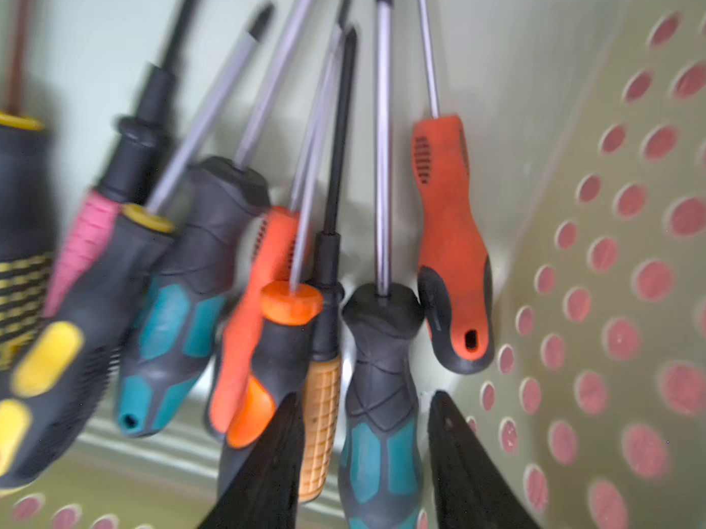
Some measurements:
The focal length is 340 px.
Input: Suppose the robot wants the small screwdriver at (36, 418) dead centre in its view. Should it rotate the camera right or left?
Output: left
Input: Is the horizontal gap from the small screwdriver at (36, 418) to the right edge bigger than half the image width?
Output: yes
